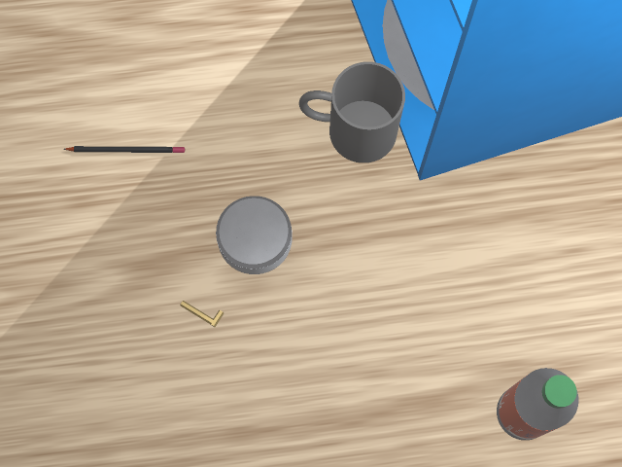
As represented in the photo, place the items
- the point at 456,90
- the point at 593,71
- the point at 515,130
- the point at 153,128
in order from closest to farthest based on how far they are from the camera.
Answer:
the point at 456,90 → the point at 593,71 → the point at 515,130 → the point at 153,128

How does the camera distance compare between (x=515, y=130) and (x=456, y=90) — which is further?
(x=515, y=130)

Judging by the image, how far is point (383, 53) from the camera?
4.162 feet

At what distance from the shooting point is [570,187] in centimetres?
123.0

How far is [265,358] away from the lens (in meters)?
1.171

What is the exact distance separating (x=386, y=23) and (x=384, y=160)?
0.544ft

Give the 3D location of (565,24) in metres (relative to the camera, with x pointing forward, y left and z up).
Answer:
(0.927, -0.224, 0.183)

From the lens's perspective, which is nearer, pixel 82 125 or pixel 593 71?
pixel 593 71

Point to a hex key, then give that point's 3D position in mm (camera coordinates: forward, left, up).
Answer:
(202, 314), at (1178, 121, -91)

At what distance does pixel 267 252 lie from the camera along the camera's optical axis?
1.169m

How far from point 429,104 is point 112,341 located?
453mm

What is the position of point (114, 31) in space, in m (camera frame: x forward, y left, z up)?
(1.282, 0.240, 0.245)

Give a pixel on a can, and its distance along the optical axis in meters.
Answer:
[254, 234], 1.175 meters

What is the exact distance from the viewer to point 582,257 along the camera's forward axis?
1.206 meters

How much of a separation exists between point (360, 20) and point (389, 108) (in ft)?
0.407

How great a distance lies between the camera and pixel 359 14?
1.283 m

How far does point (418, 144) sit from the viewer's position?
1.236 metres

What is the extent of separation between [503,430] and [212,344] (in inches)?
13.16

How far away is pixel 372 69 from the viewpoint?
1.170 meters
